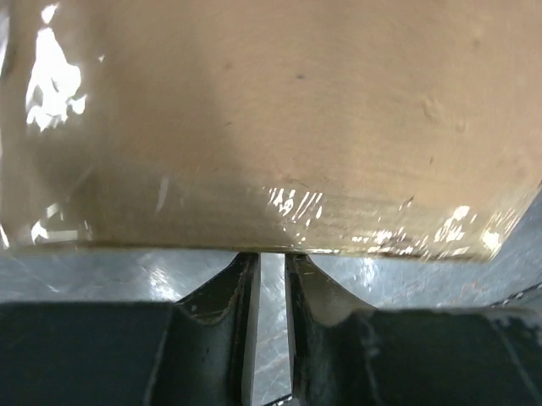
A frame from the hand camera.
**Question:** Distance from camera to pixel x=494, y=86 minus distance to pixel x=287, y=39: what is it? Use centimeters. No need to be exact. Say it as you would aloud.
**Answer:** Three centimetres.

**Question:** If you stretched a string from pixel x=300, y=374 straight to pixel x=471, y=75, how long would it be? Use centimeters. No need to be exact. Say it as you would aloud.
**Answer:** Thirteen centimetres.

**Question:** Tell me how far into the scene pixel x=195, y=189 sits, measured from the camera. Use centimeters. No need to be exact. Say it as you would aloud.
**Answer:** Twelve centimetres.

**Question:** What's the spatial distance between pixel x=312, y=53 and pixel x=287, y=39? Use centimeters. No need to be exact. Say it as you would aloud.
**Answer:** One centimetre.

**Question:** I want to know how far pixel x=501, y=276 is from the camera. Use centimeters. No need to be exact. Say it as you would aloud.
**Answer:** Twenty-five centimetres.

**Question:** Checking: how far is pixel x=312, y=53 from my camera right now? Use centimeters. No need to be exact. Say it as you would aloud.
**Answer:** Eleven centimetres.

